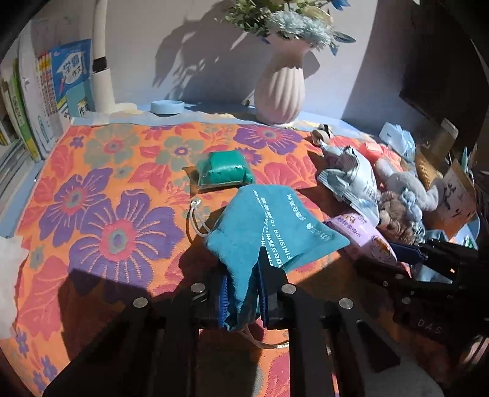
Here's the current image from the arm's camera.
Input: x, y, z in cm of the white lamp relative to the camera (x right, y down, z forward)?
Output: -28.8, -23.5, 25.2
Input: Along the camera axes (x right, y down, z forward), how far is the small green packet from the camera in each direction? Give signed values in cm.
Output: -1.9, -3.3, 17.2
